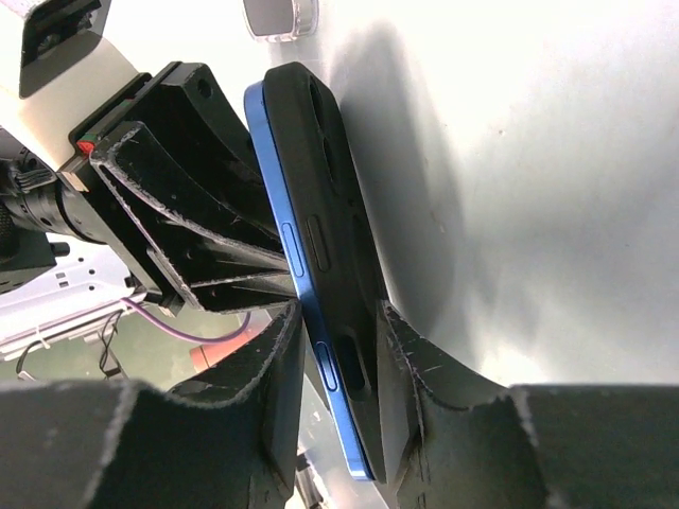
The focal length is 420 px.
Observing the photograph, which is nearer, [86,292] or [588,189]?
[588,189]

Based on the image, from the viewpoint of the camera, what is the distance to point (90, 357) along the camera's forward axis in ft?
2.895

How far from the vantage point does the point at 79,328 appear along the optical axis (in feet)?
2.727

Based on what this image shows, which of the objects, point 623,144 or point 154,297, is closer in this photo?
point 623,144

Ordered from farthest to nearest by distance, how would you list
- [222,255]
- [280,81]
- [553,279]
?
[222,255]
[280,81]
[553,279]

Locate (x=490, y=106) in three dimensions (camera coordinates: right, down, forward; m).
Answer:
(0.039, -0.040, 0.109)

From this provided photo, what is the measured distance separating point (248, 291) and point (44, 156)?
103mm

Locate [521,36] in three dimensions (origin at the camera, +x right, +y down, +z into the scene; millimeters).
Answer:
(40, -50, 94)

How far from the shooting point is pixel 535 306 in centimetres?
12.0

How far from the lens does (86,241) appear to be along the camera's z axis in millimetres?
214

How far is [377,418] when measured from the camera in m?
0.152

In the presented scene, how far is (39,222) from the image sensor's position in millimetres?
211

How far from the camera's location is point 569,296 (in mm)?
108

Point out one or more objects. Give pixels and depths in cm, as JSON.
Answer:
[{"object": "black case", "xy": [340, 191], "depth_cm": 15.2}, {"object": "phone", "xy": [299, 249], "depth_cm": 14.3}]

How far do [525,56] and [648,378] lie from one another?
3.13 inches

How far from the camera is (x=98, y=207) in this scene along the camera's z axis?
166 mm

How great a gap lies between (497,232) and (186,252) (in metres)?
0.137

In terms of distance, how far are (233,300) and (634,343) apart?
171 mm
